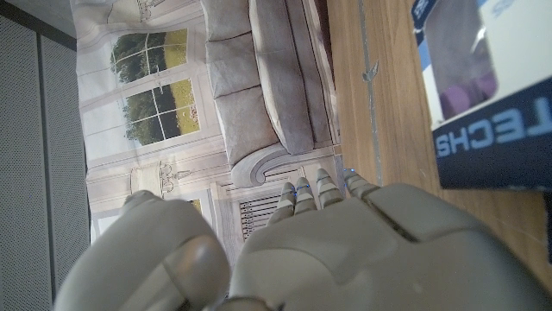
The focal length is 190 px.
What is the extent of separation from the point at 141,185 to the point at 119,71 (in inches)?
14.05

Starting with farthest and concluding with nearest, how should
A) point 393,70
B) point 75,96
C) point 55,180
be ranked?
point 75,96, point 55,180, point 393,70

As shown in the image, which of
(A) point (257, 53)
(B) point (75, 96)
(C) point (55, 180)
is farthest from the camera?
(B) point (75, 96)

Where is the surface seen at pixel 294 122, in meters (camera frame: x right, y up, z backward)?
(0.065, 0.102, -0.552)

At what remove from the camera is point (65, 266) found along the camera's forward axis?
3.674ft

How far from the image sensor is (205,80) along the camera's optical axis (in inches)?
23.14

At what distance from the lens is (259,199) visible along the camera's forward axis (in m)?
0.570

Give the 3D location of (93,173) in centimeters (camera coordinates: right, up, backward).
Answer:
(-61.3, -3.9, -66.0)

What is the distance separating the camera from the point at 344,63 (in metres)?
0.409

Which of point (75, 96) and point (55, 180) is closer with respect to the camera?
point (55, 180)

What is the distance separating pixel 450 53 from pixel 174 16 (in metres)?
0.826

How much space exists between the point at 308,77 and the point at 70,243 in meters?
1.581

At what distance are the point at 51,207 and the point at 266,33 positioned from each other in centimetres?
144.8

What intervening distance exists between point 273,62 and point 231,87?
0.472 ft

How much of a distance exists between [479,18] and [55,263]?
1738 mm

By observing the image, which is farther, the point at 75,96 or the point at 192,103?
the point at 75,96

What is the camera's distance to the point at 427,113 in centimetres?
15.1

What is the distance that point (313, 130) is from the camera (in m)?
0.550

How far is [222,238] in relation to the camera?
1.885 ft

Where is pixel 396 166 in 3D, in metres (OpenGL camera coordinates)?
(0.137, -0.005, -0.212)

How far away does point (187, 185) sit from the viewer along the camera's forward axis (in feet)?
1.993

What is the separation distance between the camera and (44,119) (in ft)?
3.587

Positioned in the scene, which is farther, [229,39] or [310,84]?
[229,39]
